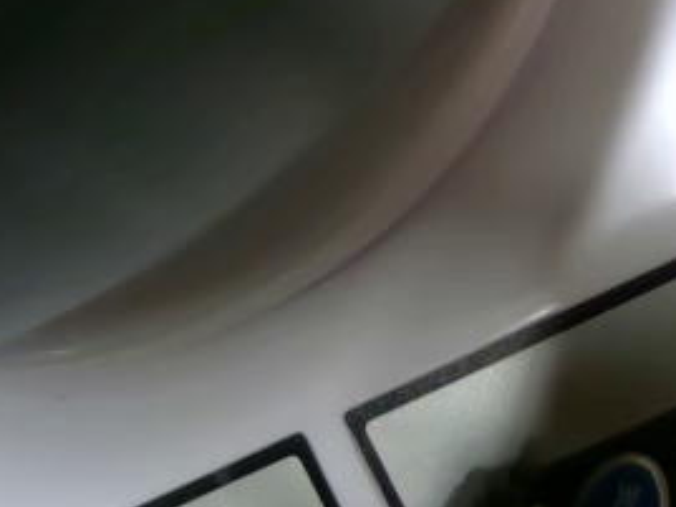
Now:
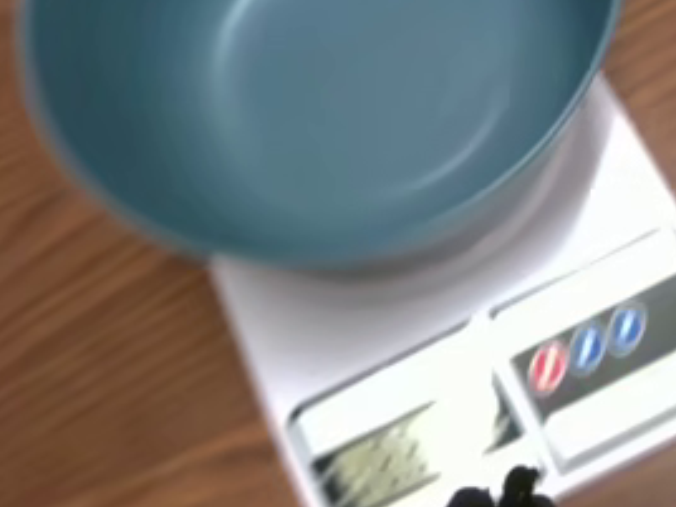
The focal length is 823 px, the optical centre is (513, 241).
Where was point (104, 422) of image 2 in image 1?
out of view
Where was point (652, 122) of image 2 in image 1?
out of view
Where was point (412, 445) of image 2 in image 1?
out of view
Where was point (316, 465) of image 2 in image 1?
out of view
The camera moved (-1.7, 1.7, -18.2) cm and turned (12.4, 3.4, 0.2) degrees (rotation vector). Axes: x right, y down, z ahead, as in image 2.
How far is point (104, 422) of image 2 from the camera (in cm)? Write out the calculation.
In image 1: out of view, so can't triangulate
Depth by eye ≈ 29.8 cm
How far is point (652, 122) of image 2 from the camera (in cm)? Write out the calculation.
In image 1: out of view, so can't triangulate
Depth by eye ≈ 30.7 cm
